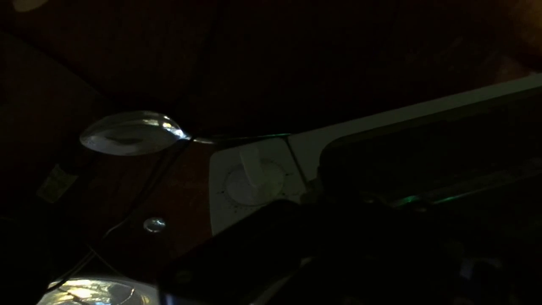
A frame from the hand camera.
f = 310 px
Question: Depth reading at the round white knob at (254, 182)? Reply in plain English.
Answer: The round white knob at (254, 182) lies at roughly 19.7 cm from the camera.

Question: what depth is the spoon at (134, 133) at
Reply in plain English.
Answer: The camera's distance to the spoon at (134, 133) comes out to 21.3 cm.

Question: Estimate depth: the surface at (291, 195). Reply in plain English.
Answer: The surface at (291, 195) appears at a camera distance of 20.2 cm.

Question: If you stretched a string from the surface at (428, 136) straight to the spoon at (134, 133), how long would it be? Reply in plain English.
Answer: Going straight from the surface at (428, 136) to the spoon at (134, 133) covers 21.9 cm.

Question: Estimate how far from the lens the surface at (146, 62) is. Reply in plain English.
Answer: Measured from the camera, the surface at (146, 62) is 20.7 cm away.

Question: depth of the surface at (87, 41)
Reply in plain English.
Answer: In this image, the depth of the surface at (87, 41) is roughly 19.0 cm.

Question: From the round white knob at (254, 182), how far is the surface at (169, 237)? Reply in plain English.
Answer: Measured point to point, the round white knob at (254, 182) and the surface at (169, 237) are 17.5 cm apart.

